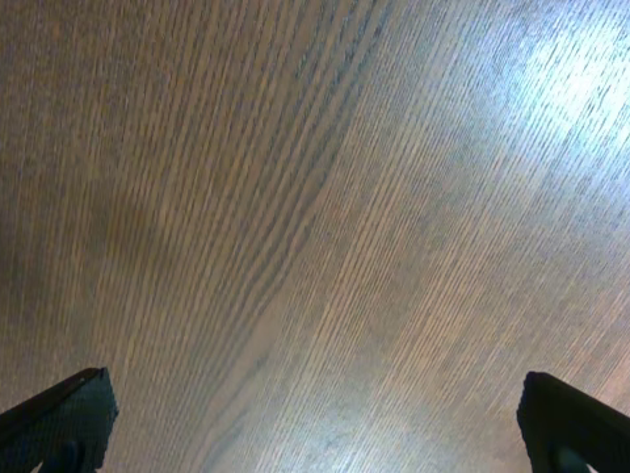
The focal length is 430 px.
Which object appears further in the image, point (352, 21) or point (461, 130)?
point (461, 130)

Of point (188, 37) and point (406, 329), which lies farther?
point (406, 329)

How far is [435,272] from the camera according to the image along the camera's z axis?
212mm

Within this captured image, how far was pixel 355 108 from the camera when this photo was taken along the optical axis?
0.17 metres

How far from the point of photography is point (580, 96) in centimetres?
18.6

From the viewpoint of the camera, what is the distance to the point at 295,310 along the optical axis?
0.21 meters

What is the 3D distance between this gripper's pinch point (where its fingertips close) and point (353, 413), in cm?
16.2

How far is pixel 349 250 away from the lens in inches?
7.87

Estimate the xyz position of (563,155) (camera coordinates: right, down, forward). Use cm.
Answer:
(11.5, -3.7, 19.6)

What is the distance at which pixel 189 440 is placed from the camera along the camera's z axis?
23.2 cm

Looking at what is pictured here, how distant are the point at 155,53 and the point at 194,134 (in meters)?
0.03

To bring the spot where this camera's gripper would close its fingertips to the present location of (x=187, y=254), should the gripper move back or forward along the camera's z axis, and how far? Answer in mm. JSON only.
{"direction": "forward", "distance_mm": 94}

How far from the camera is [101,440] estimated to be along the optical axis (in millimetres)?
91

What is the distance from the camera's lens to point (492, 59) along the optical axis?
17.4 cm

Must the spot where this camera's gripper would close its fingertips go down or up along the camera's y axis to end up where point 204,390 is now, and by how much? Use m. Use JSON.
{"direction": "down", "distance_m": 0.045}

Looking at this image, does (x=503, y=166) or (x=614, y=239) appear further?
(x=614, y=239)

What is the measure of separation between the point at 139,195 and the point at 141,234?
0.058 ft

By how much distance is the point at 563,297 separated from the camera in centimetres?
23.0

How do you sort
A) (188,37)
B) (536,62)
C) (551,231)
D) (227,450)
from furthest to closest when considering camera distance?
(227,450) → (551,231) → (536,62) → (188,37)

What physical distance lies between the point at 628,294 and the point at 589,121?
0.354 feet

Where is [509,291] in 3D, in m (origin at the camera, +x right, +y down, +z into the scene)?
(0.102, 0.029, 0.223)

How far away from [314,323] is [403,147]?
9.5 centimetres

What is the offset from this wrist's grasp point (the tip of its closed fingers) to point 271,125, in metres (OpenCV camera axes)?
(-0.017, -0.079, 0.077)

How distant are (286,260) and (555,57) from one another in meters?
0.14

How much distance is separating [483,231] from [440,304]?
0.141ft

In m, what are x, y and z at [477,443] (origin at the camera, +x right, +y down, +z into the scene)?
(0.102, 0.130, 0.267)

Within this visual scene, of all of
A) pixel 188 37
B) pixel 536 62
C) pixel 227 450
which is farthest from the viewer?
pixel 227 450
